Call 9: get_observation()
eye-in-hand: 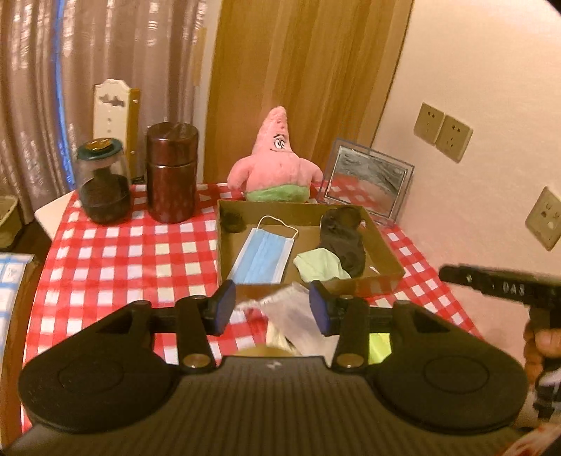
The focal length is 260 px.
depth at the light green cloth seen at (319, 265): 455 mm
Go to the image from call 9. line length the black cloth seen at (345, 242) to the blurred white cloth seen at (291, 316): 247 mm
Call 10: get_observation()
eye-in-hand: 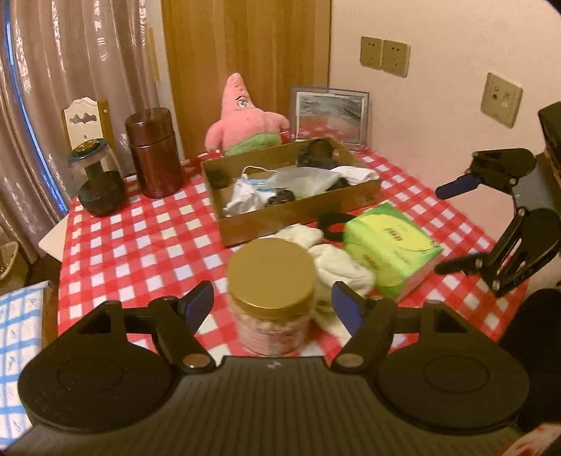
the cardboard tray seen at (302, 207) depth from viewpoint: 472 mm
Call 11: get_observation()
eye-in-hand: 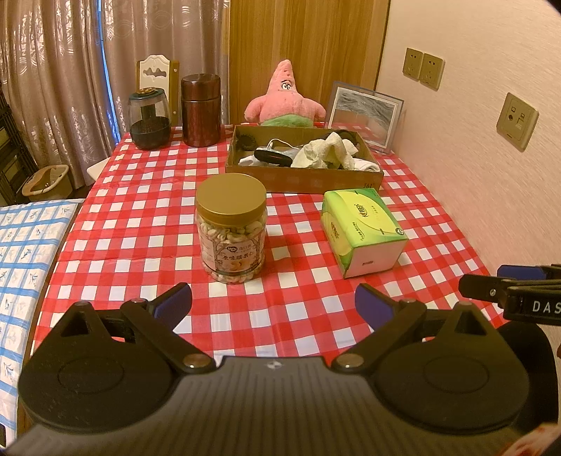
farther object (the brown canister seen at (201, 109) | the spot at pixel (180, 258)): The brown canister seen at (201, 109)
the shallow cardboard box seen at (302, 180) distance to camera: 541 mm
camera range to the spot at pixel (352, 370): 57 mm
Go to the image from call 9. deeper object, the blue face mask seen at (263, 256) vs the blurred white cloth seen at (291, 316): The blue face mask
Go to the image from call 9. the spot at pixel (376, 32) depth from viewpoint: 530 mm
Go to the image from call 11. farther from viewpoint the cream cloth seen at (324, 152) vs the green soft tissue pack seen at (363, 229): The cream cloth
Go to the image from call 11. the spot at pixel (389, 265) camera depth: 405 mm
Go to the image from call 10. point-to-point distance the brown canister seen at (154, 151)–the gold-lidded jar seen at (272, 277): 421 mm
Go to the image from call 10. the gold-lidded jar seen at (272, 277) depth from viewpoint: 258 mm
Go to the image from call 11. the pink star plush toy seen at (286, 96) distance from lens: 673 mm
